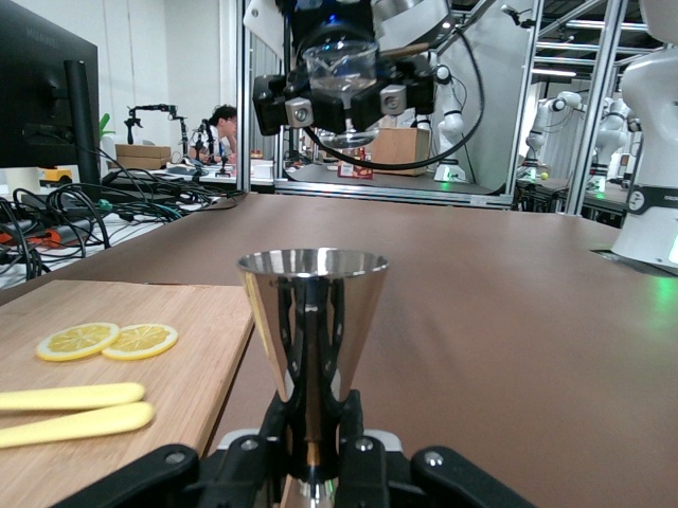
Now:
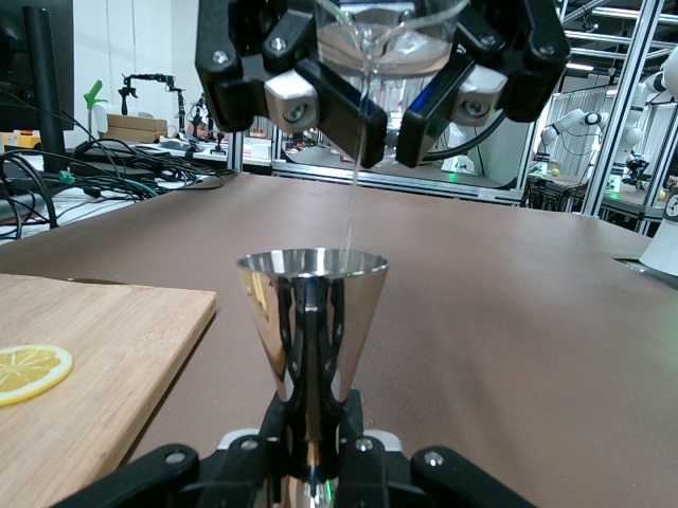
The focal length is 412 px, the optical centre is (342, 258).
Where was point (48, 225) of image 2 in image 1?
[103, 246]
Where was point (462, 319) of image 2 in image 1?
[457, 300]
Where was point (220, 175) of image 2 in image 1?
[232, 195]
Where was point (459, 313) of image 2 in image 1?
[454, 296]
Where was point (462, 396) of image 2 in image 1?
[458, 349]
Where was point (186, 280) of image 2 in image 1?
[232, 282]
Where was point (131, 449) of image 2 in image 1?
[231, 385]
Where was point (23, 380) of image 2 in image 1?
[151, 343]
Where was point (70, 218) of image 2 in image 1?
[117, 239]
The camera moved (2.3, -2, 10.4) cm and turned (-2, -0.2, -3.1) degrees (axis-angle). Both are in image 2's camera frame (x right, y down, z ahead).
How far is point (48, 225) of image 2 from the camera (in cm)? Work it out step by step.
Match in image 1: (103, 246)
Lens distortion: small
Without the rotation = (103, 246) rotated by (2, 0.2, 3.1) degrees = (106, 219)
Disparity in x = 106 − 48 = 58 px
Pixels from centre = 106 − 342 = -236 px
Depth = (focal length × move right − pixels from centre × move ahead) ÷ disparity = (412 × 2.3 − (-236) × 10.4) ÷ 58 = (947.6 − (-2454.4)) ÷ 58 = 3402 ÷ 58 = 58.7 cm
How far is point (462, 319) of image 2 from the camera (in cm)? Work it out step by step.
Match in image 1: (457, 300)
Lens distortion: small
Without the rotation = (457, 300) rotated by (2, 0.2, 3.1) degrees = (456, 292)
Disparity in y = 292 − 319 = -27 px
Pixels from centre = 292 − 258 = 34 px
Depth = (focal length × move down − pixels from centre × move ahead) ÷ disparity = (412 × (-2) − 34 × 10.4) ÷ (-27) = (-824 − 353.6) ÷ (-27) = -1177.6 ÷ (-27) = 43.6 cm
